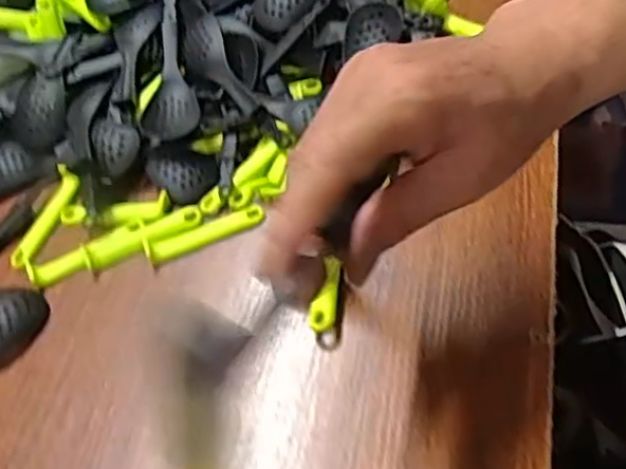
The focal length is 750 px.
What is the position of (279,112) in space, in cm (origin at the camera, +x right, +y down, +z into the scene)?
(-2.2, -8.1, 49.0)

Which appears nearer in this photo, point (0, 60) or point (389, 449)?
point (389, 449)

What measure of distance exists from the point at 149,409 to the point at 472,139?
0.225 meters

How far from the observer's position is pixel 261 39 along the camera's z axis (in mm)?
523

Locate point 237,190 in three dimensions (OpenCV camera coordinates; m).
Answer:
(-0.048, -0.028, 0.476)

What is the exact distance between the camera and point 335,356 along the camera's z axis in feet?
1.312

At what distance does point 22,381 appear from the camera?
0.426 m

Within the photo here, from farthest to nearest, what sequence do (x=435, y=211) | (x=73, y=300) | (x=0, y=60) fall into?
(x=0, y=60), (x=73, y=300), (x=435, y=211)

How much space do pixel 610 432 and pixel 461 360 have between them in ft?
0.459

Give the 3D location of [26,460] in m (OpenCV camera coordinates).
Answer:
(-0.151, 0.119, 0.393)

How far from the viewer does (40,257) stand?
475 mm

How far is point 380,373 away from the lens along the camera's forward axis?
38.8cm

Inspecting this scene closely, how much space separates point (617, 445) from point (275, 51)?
337mm

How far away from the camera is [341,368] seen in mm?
395

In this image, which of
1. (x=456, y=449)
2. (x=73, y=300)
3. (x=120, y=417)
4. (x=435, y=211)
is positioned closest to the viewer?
(x=435, y=211)

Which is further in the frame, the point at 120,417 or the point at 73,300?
the point at 73,300

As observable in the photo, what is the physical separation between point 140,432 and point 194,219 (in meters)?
0.140

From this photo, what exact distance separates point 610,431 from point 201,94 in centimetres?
34.5

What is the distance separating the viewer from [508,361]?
379 millimetres

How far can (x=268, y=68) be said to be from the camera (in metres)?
0.520

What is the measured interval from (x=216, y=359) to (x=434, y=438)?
0.419 feet

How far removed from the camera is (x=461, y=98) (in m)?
0.282

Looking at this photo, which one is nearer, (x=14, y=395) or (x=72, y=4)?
(x=14, y=395)
